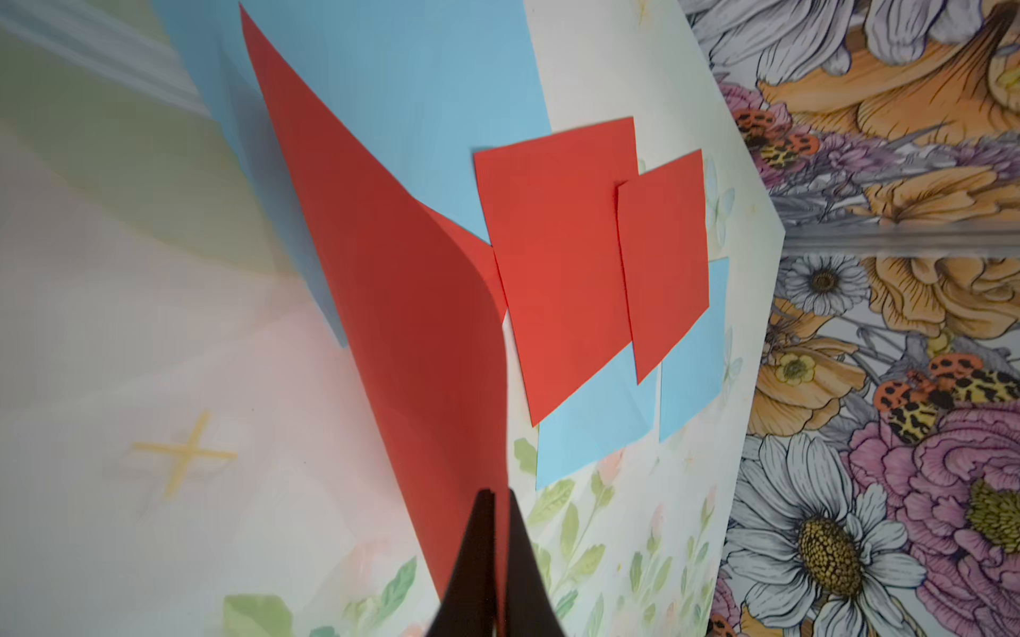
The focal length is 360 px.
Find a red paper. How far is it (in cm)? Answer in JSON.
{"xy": [664, 244], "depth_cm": 36.9}
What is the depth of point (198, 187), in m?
0.14
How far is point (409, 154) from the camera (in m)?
0.19
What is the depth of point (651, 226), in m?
0.35
